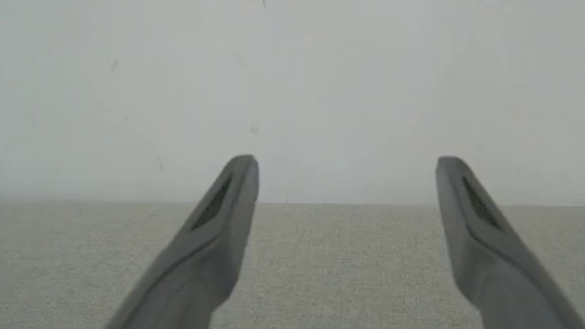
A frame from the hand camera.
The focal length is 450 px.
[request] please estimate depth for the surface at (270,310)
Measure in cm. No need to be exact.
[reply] Maybe 32 cm.
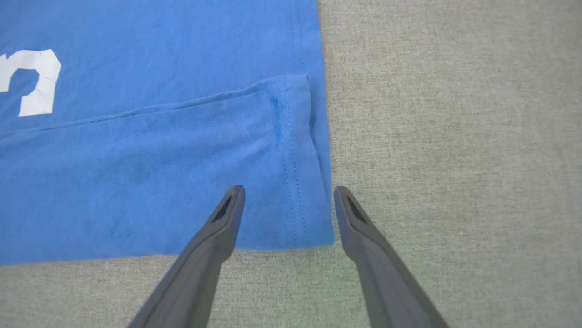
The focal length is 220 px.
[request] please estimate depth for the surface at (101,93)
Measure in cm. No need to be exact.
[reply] Maybe 14 cm.
